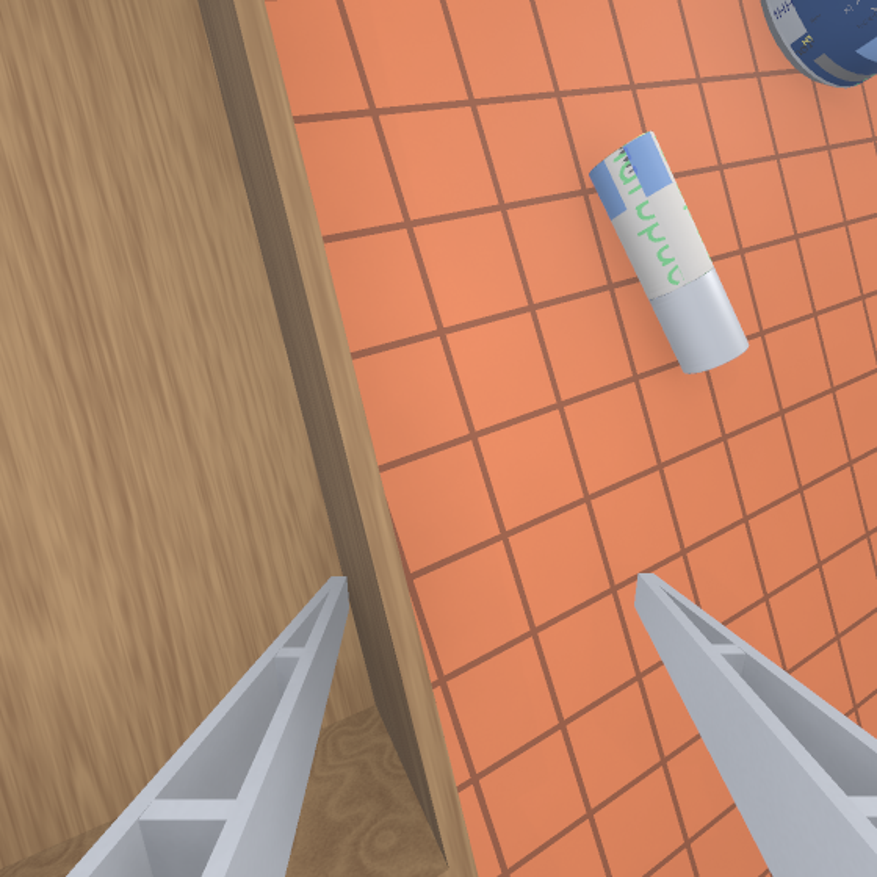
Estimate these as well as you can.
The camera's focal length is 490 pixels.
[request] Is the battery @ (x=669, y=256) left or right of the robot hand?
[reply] right
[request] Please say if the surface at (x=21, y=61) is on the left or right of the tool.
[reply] left
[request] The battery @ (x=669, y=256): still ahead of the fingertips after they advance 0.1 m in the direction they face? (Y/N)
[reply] N
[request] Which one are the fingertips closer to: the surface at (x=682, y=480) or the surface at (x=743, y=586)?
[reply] the surface at (x=682, y=480)
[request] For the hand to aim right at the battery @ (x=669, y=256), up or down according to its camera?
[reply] up
